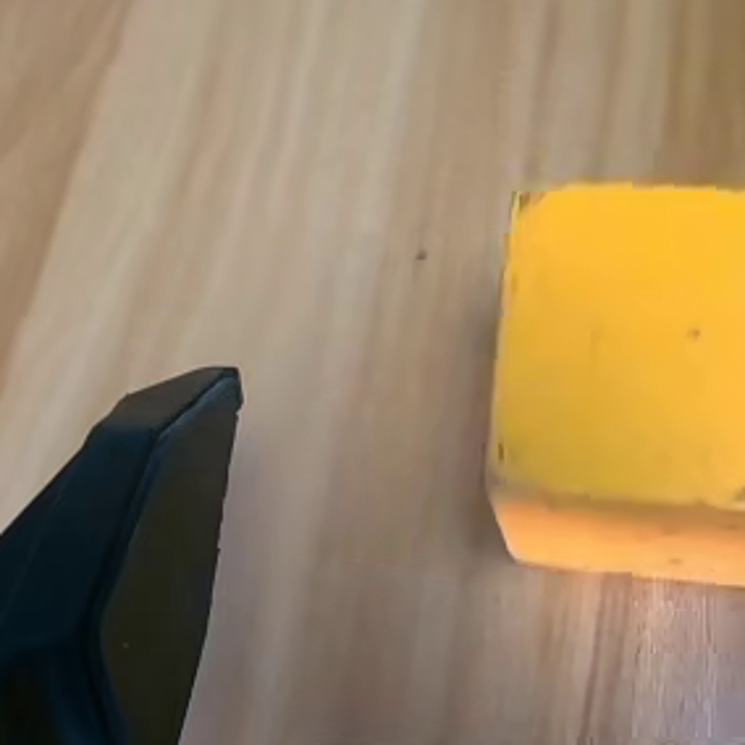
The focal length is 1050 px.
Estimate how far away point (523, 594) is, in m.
0.150
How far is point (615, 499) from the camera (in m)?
0.112
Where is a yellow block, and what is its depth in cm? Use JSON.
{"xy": [675, 373], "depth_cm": 11.6}
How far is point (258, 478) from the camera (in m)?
0.163
